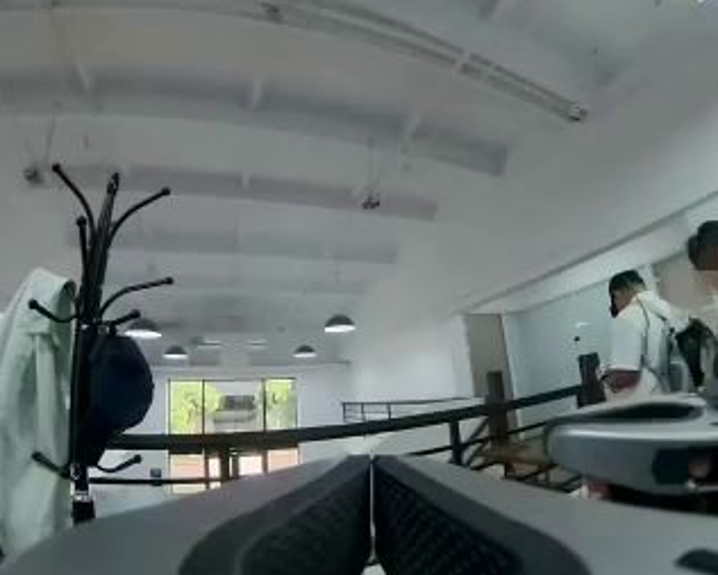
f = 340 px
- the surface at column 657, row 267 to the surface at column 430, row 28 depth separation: 170 centimetres.
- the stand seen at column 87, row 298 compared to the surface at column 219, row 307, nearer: The stand seen at column 87, row 298.
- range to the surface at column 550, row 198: 327 centimetres.
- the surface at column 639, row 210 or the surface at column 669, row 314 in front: The surface at column 669, row 314.
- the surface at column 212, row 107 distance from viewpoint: 275 centimetres.
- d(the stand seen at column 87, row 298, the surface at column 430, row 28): 250 centimetres.
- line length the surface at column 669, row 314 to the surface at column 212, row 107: 359 centimetres.
